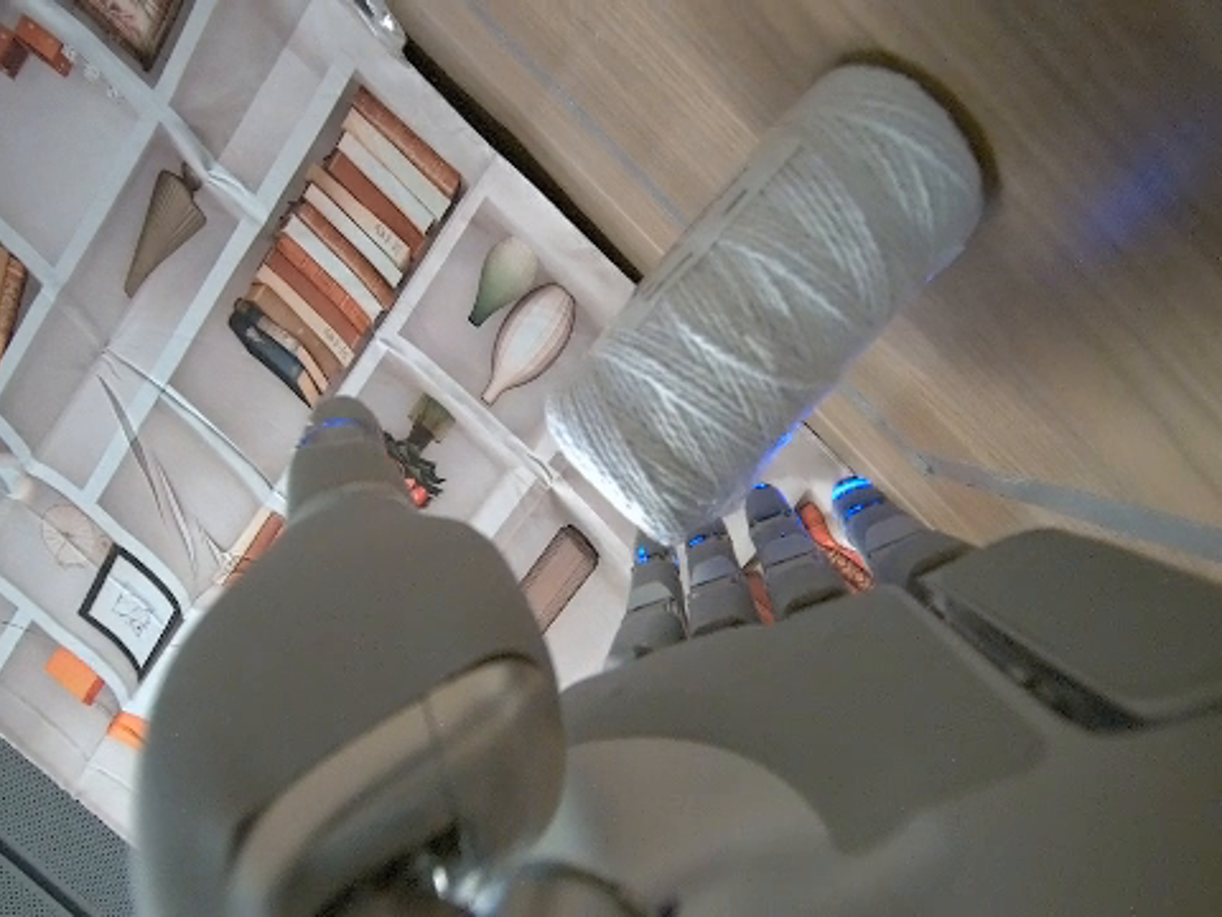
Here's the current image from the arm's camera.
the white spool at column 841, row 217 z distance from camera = 11.8 centimeters
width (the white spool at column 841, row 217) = 4.6 centimeters
